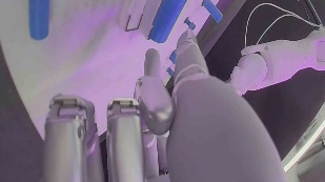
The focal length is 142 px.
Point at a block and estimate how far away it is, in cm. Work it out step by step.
Location: (168, 12)
Endpoints: (159, 8), (177, 17)
Size in the image = √((177 − 159)² + (17 − 8)²) = 20 px
Physical size ≈ 2.3 cm
Depth = focal length × physical size / size in the image = 142 × 2.3 / 20 = 16.3 cm
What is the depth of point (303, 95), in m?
0.775
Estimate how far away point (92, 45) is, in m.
0.132
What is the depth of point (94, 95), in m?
0.194
